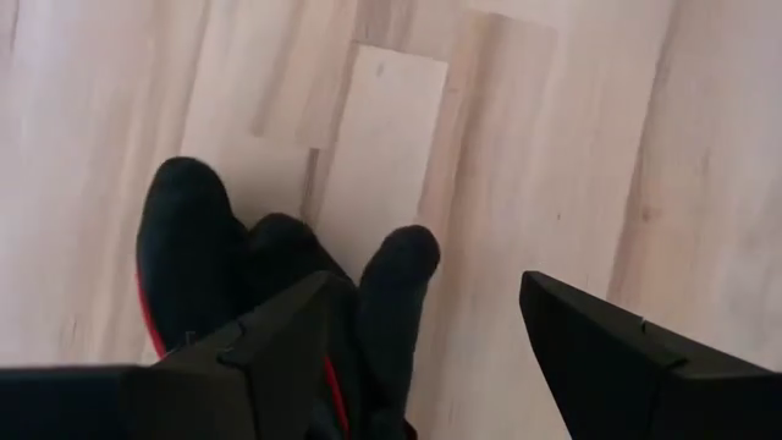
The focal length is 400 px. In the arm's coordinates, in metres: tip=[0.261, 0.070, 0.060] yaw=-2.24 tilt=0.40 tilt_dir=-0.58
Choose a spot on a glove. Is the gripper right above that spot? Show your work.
Glove: at (215, 267)
Going straight down, the gripper lands at: (428, 286)
Gap right in the image ≈ -0.069 m
Gap up in the image ≈ 0.007 m
Image right, in the arm's axes = (cos(yaw), sin(yaw)) = (cos(-2.24), sin(-2.24)) = (-0.620, -0.784)
Image up, in the arm's axes = (-sin(yaw), cos(yaw)) = (0.784, -0.620)
Move = gap right * image right + gap up * image up = -0.069 * (-0.620, -0.784) + 0.007 * (0.784, -0.620) = (0.048, 0.050) m
New position = tip + move = (0.261, 0.070) + (0.048, 0.050) = (0.309, 0.120) m
Length of the move = sqrt(0.048^2 + 0.050^2) = 0.069 m
Lined up (within 0.02 m)? 0.069 >= 0.02, so no
